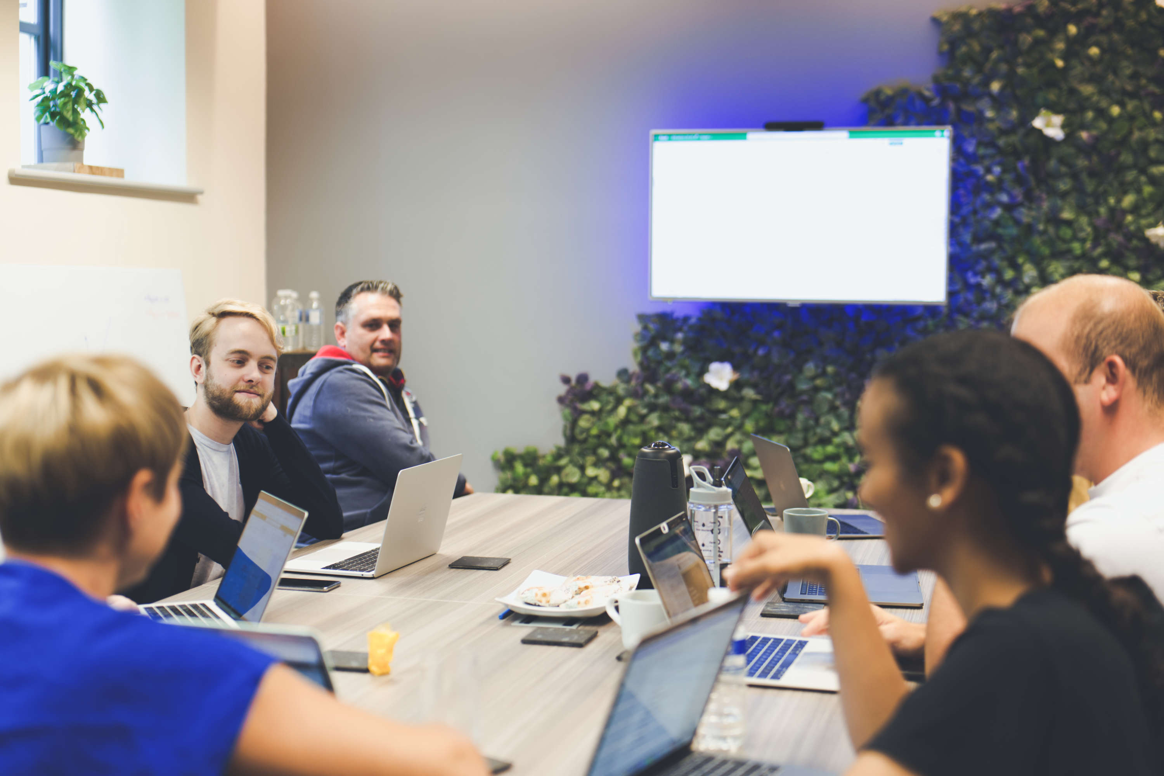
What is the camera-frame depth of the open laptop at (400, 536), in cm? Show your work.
Edge pixels: (312, 574), (461, 454)
True span across the line of sight ≈ 40.6 cm
Span in the image = √((461 − 312)² + (574 − 454)²) = 191 px
Focal length ≈ 970 px
Depth = focal length × true span ÷ span in the image = 970 × 40.6 ÷ 191 = 206.2 cm
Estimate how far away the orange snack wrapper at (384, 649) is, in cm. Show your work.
Edge pixels: (382, 623), (384, 675)
True span across the line of sight ≈ 7.5 cm
Span in the image = √((384 − 382)² + (675 − 623)²) = 52 px
Depth = focal length × true span ÷ span in the image = 970 × 7.5 ÷ 52 = 139.9 cm
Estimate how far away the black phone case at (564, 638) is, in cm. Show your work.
Edge pixels: (526, 635), (594, 638)
True span across the line of sight ≈ 11.0 cm
Span in the image = √((594 − 526)² + (638 − 635)²) = 68 px
Depth = focal length × true span ÷ span in the image = 970 × 11.0 ÷ 68 = 156.9 cm
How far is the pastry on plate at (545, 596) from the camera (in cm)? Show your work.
Edge pixels: (519, 596), (572, 596)
True span across the line of sight ≈ 9.5 cm
Span in the image = 572 − 519 = 53 px
Depth = focal length × true span ÷ span in the image = 970 × 9.5 ÷ 53 = 173.9 cm
